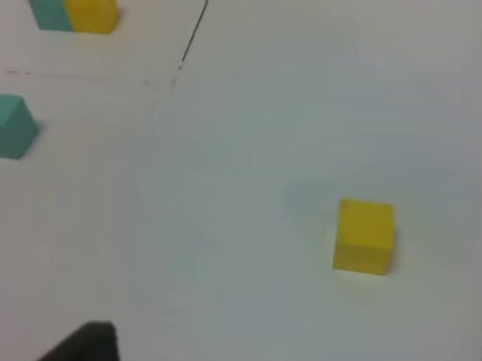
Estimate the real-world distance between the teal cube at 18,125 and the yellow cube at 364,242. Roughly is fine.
31 cm
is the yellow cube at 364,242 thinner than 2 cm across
nope
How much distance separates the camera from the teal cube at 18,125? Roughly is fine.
46 cm
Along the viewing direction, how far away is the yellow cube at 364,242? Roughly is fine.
38 cm
